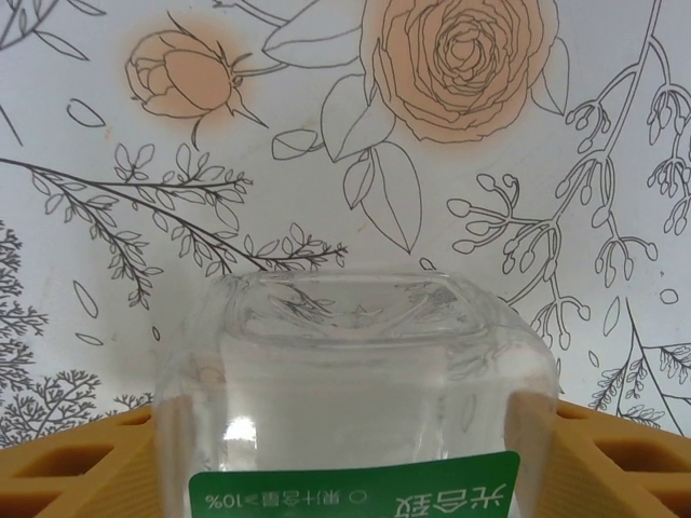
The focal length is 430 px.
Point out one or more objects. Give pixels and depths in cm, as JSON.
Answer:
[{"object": "green label", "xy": [354, 491], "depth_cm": 6.8}]

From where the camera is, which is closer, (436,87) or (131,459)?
(131,459)

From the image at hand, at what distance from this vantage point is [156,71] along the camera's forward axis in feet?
0.27

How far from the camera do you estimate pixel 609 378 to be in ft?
0.40

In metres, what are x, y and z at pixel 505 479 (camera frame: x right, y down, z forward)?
(0.028, 0.038, 0.073)

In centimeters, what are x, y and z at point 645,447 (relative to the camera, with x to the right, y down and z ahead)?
(5.0, 3.1, 7.0)

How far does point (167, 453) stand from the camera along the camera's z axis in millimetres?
72

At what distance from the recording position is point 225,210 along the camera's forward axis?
9.2cm

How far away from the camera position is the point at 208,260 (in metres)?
0.10

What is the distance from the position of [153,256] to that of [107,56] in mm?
40

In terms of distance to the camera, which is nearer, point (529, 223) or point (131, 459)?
point (131, 459)

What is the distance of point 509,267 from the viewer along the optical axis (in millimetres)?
106

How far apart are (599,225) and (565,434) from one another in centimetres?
5.9

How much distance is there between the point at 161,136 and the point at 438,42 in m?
0.06

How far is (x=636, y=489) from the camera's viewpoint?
2.21 inches

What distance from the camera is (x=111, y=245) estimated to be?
90 millimetres

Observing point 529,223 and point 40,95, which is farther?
point 529,223

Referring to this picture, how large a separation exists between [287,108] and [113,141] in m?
0.04
